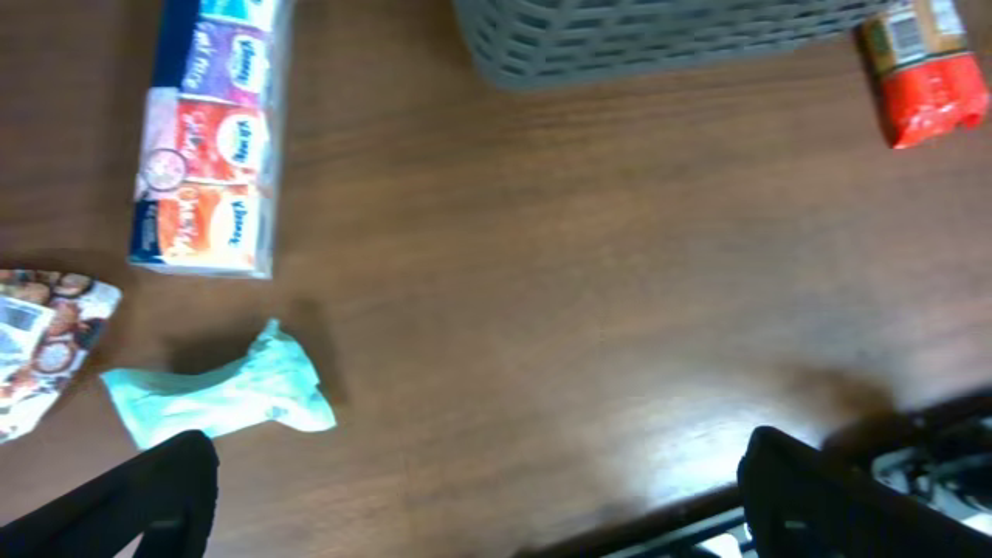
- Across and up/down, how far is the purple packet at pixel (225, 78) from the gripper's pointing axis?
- You'd move 17.6 cm left and 4.7 cm up.
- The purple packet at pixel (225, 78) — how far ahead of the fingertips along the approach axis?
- About 27.6 cm along the axis.
